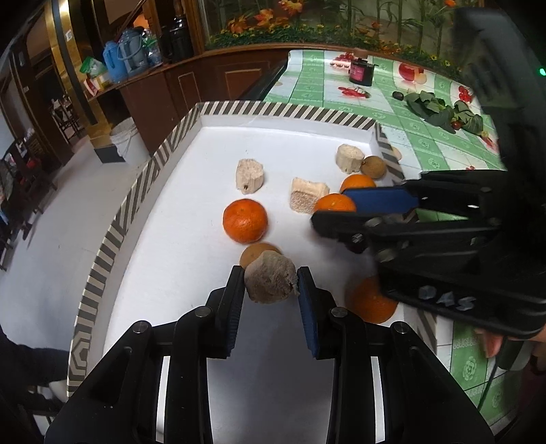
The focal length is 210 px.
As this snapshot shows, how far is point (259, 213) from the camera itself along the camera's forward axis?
0.145 metres

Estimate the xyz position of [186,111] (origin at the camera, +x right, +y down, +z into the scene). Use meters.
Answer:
(-0.564, -0.751, 1.185)

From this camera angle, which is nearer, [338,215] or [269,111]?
[338,215]

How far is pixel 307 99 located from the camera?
32.1cm

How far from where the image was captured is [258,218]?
143mm

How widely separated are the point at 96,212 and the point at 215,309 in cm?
176.3

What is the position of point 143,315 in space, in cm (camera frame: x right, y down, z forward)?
(-9.2, 6.6, 12.2)

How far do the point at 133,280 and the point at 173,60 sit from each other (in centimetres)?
137.0

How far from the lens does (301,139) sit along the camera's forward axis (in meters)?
0.232

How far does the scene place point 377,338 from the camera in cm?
6.5

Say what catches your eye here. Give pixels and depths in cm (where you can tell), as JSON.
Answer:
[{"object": "green checked tablecloth", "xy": [426, 151], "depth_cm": 23.2}, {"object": "brown round fruit", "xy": [256, 252]}, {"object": "black jar", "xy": [361, 71], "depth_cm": 34.7}]

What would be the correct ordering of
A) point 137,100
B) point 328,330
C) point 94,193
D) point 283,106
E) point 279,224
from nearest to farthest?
point 328,330
point 279,224
point 283,106
point 137,100
point 94,193

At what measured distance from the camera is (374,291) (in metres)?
0.109

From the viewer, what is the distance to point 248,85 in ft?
3.590

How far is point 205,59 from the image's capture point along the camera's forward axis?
94.4 centimetres

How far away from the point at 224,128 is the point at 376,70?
0.482 metres

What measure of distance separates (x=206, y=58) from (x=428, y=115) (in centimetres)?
123.9
